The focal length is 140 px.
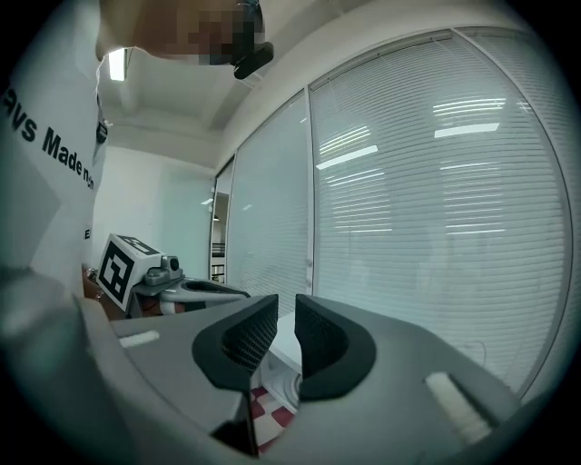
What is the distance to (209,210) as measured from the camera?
225.1 cm

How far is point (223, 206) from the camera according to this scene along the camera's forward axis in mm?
2242

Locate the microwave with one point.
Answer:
(283, 357)

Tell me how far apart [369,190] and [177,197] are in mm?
2738

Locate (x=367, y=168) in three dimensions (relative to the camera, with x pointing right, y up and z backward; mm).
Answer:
(315, 254, -495)

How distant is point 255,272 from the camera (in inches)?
39.73

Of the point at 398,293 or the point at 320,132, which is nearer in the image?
the point at 398,293

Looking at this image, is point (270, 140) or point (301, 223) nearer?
point (301, 223)

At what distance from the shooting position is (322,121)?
2.162 ft

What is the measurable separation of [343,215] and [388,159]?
0.294 metres

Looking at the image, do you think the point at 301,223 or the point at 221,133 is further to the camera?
the point at 221,133

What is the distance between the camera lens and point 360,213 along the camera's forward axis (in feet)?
1.666

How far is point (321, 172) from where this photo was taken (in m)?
0.647

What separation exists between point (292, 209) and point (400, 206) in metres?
0.525

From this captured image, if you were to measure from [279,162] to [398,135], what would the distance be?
0.734 meters

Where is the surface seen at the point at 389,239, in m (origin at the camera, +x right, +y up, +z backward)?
(0.353, -0.033, -0.426)

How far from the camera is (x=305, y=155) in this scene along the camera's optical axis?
725 mm

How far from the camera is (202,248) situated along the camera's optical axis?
7.061 ft
